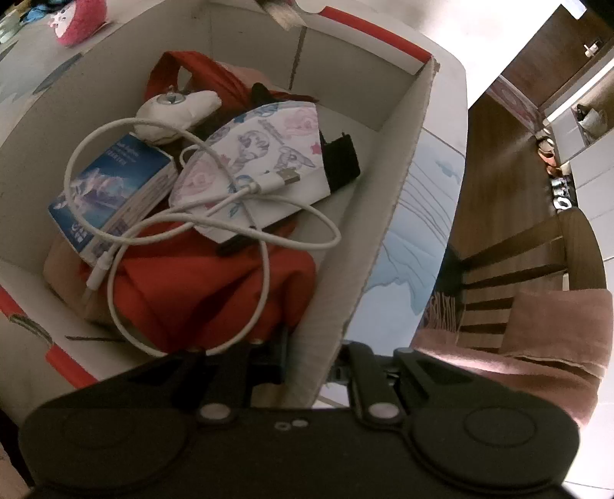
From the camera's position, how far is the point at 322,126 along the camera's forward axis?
241 mm

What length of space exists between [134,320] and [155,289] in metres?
0.020

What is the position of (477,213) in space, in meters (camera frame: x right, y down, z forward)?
(0.891, -0.254, 1.257)

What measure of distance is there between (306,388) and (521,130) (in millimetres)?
2609

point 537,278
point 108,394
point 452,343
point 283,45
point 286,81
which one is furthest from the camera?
point 452,343

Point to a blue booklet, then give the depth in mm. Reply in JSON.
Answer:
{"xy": [111, 184], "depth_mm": 123}

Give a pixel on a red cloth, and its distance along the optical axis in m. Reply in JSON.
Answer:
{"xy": [215, 291], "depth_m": 0.142}

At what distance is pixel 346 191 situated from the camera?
0.227 metres

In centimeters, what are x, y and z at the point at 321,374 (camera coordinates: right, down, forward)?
(0.6, 3.5, 8.5)

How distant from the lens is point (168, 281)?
129 millimetres

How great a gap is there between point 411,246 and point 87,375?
0.240 meters

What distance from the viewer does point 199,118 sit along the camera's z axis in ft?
0.465

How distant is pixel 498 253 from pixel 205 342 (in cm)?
62.2

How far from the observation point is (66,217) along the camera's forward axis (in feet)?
0.367

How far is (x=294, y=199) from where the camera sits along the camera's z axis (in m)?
0.168

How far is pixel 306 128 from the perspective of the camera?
0.536 ft

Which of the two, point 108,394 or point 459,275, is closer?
point 108,394

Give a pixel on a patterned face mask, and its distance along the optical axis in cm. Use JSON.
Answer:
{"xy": [261, 153], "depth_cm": 15.5}

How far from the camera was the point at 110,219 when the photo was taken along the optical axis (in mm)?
117

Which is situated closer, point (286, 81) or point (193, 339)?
point (193, 339)

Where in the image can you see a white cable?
(215,200)
